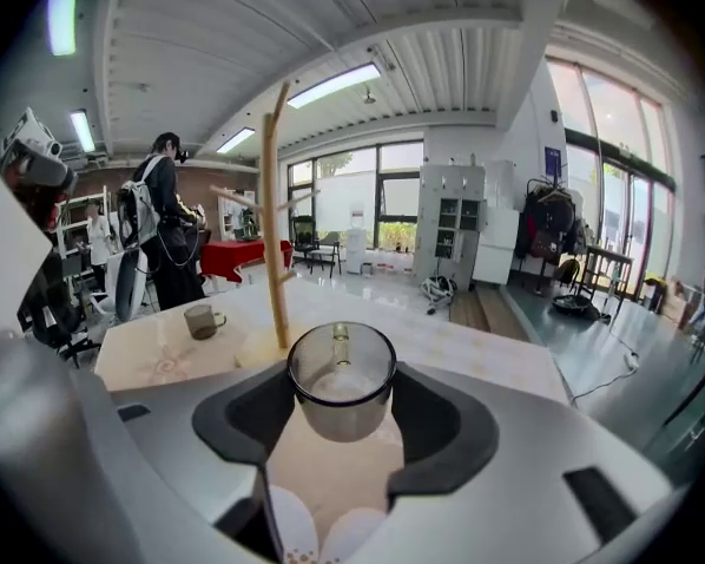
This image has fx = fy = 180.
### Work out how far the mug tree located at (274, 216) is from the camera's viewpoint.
203 mm

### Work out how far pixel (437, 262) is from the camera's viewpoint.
2536 mm

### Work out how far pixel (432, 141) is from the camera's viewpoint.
2369 mm

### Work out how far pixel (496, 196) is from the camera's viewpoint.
1896 mm

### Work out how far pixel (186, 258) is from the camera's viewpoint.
921 mm

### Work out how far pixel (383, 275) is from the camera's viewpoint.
3345 mm

